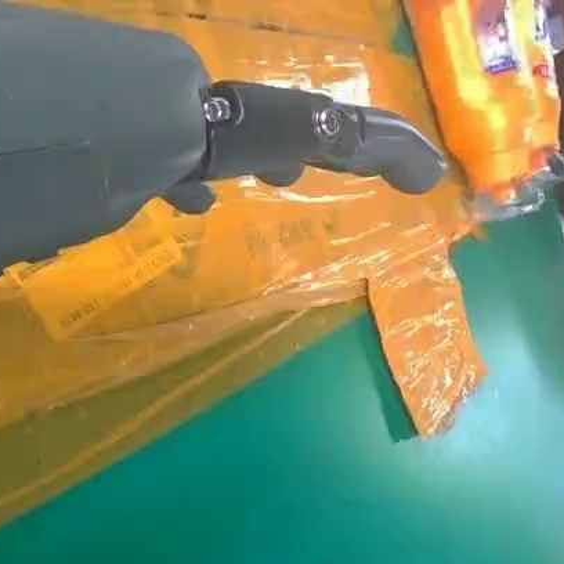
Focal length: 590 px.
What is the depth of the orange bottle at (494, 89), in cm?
49.5
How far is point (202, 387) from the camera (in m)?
0.28
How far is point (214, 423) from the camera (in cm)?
28.1
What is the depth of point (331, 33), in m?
0.42
